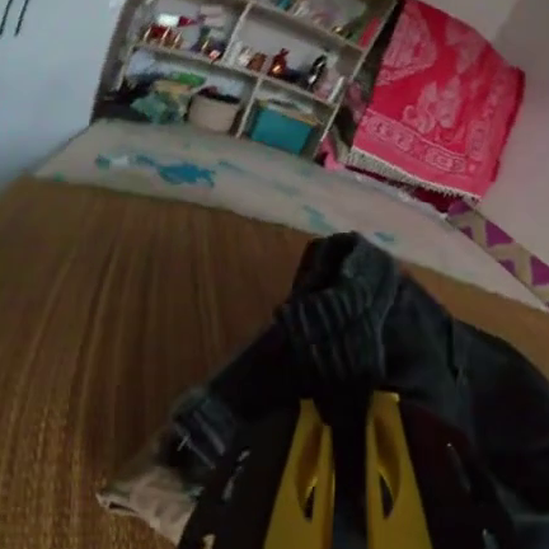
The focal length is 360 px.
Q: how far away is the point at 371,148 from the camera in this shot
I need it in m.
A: ~2.175 meters
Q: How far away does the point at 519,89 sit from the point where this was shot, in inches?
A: ~82.4 inches
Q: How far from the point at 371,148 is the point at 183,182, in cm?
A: ~135.2 centimeters
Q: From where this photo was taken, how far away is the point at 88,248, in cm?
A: ~73.4 centimeters
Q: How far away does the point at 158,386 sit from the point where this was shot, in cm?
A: ~47.4 centimeters
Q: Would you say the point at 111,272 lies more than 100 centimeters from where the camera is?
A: no
